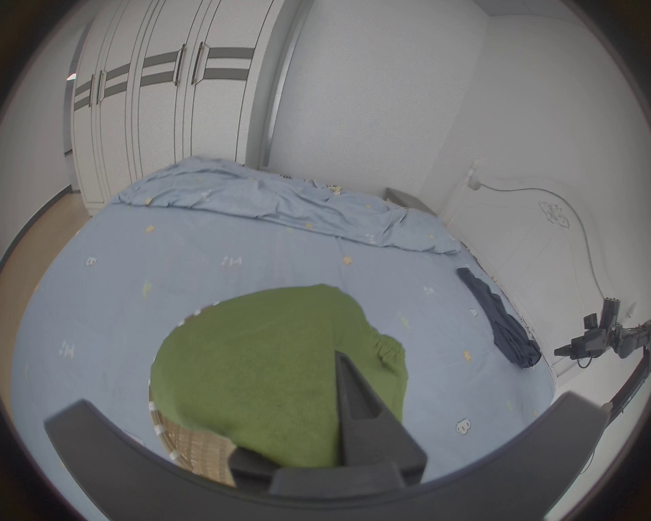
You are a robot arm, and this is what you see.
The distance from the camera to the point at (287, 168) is 140.6 centimetres.
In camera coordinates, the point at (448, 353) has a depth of 36.4 centimetres.
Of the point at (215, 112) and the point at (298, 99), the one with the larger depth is the point at (298, 99).
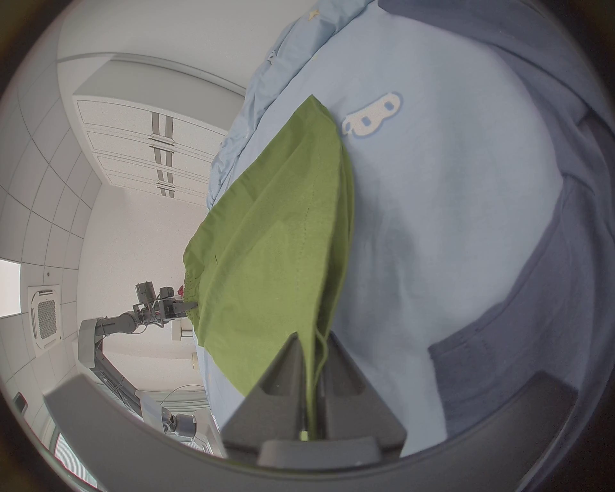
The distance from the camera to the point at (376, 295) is 7.6 centimetres.
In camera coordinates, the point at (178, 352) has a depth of 242.7 centimetres.
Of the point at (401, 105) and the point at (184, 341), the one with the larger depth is the point at (184, 341).
